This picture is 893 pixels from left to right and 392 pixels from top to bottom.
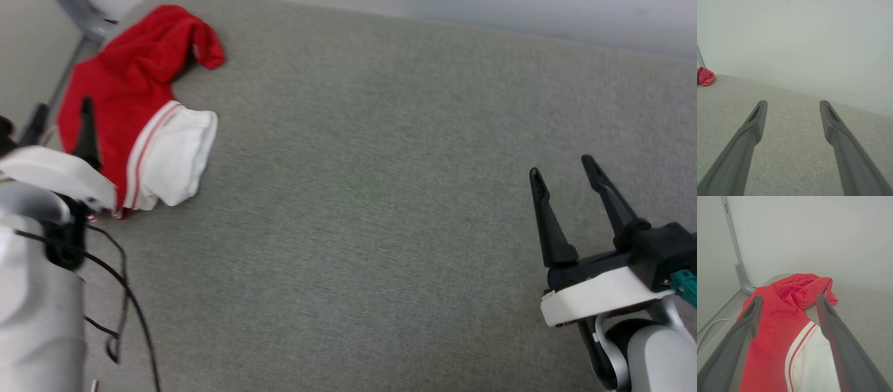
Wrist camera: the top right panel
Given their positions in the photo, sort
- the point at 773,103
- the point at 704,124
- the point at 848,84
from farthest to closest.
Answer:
the point at 848,84 → the point at 773,103 → the point at 704,124

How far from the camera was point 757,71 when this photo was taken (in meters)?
0.709

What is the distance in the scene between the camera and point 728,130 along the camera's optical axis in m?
0.269

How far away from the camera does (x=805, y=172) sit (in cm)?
19.9

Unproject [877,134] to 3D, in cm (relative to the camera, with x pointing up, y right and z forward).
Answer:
(-7.3, 16.4, 26.4)

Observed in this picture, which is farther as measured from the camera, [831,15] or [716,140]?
[831,15]

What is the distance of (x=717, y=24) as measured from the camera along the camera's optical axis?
2.237 ft

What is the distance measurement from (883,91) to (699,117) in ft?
1.849

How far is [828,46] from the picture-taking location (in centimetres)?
47.8

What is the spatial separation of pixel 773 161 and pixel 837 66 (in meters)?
0.409

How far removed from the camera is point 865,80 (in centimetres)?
47.6

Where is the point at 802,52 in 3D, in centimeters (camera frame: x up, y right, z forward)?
(18.5, 3.1, 53.6)

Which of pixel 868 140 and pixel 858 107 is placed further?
pixel 858 107

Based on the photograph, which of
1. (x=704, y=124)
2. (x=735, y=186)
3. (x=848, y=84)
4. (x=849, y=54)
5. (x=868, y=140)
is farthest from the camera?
(x=848, y=84)

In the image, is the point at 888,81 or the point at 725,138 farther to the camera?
the point at 888,81

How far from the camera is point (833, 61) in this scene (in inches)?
19.50

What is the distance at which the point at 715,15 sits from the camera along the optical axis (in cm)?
66.1

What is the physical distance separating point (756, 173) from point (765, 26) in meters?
0.558

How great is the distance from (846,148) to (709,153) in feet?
0.804

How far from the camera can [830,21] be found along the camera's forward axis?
43.7 centimetres

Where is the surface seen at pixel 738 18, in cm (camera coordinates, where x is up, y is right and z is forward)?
(37.5, -26.9, 60.5)

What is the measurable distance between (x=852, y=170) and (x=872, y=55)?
46.3cm

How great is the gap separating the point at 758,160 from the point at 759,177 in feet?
0.092
